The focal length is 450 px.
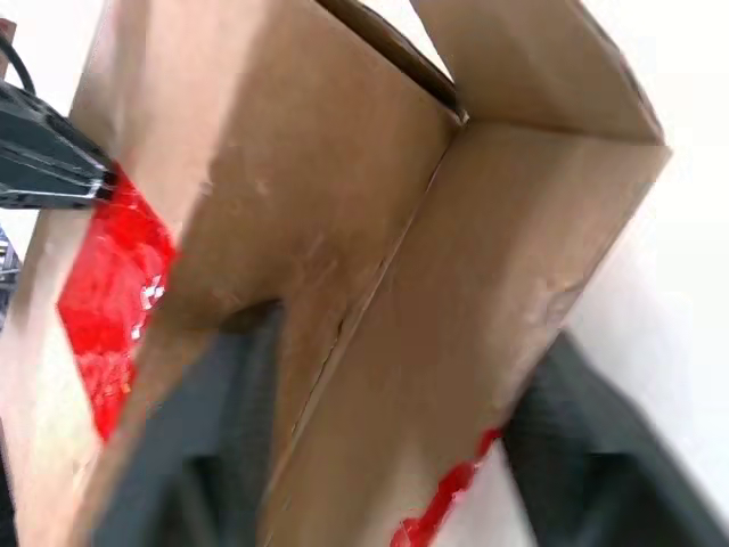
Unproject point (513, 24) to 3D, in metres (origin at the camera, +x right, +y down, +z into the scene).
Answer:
(0.022, -0.034, 0.061)

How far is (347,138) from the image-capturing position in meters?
0.091

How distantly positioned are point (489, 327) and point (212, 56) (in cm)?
6.6

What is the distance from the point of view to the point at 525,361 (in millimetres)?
66

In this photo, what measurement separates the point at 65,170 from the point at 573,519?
0.121 metres

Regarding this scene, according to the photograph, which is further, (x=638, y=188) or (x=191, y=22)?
(x=191, y=22)

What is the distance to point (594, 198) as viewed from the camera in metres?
0.066

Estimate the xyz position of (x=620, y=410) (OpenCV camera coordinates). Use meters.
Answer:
(0.037, 0.019, 0.062)

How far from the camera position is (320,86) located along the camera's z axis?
0.080m

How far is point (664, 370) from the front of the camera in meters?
0.094

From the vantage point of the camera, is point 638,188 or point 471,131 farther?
point 471,131

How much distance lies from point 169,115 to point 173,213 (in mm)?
22

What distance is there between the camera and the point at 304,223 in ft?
0.309

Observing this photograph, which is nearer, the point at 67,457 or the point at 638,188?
the point at 638,188

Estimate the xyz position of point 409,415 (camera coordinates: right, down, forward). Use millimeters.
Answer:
(11, 28, 88)

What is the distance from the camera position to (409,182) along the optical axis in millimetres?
109

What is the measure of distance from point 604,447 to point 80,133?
0.125 m

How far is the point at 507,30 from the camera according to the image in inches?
2.48

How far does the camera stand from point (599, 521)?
6.0cm

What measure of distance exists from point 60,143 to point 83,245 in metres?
0.025
